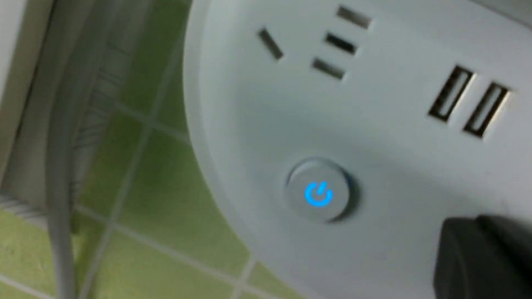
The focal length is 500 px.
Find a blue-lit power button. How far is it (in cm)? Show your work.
Location: (316, 191)
Edges: (287, 179), (348, 200)
Size in the image = √((348 - 287)² + (200 - 179)²) = 65 px
True size ≈ 1.5 cm
Distance = focal length × true size / size in the image = 500 × 1.5 / 65 = 11.5 cm
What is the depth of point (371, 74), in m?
0.112
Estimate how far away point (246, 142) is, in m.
0.121
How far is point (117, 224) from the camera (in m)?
0.167
